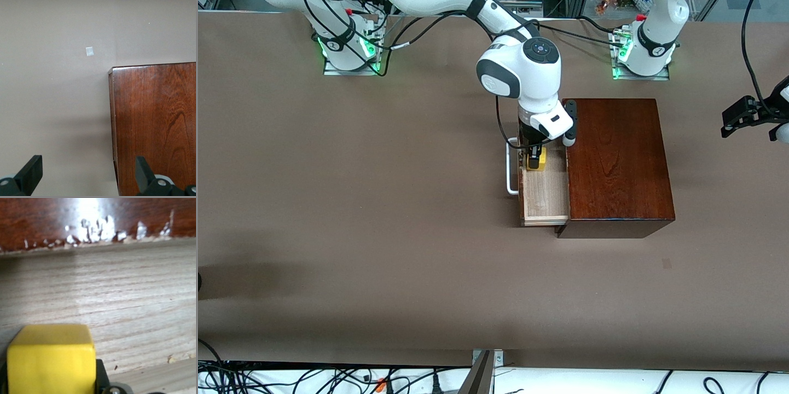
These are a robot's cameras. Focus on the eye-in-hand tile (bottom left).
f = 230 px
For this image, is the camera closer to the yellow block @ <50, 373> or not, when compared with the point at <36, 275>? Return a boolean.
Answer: true
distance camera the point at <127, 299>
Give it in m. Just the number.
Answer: 0.185
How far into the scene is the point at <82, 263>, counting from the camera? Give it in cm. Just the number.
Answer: 17.1
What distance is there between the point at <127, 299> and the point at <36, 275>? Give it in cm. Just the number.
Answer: 7.4
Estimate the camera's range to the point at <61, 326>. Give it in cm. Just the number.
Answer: 16.3
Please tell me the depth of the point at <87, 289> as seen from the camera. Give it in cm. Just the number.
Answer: 17.5
